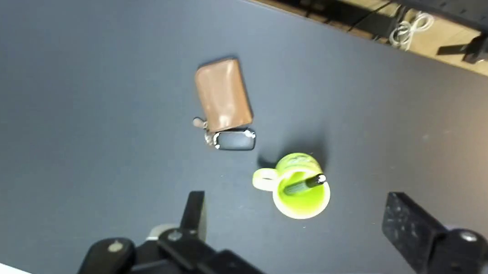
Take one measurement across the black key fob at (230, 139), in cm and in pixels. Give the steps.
Actual size ≈ 7.9 cm
Endpoints: (211, 139), (255, 139)
Size in the image = 255 - 211 = 44 px
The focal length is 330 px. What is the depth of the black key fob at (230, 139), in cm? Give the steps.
Distance = focal length × actual size / size in the image = 330 × 7.9 / 44 = 59.2 cm
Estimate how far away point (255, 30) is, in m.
0.55
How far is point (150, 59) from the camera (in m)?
0.58
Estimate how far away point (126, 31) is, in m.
0.57
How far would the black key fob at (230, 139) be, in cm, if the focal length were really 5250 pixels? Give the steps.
Distance = focal length × actual size / size in the image = 5250 × 7.9 / 44 = 942.6 cm
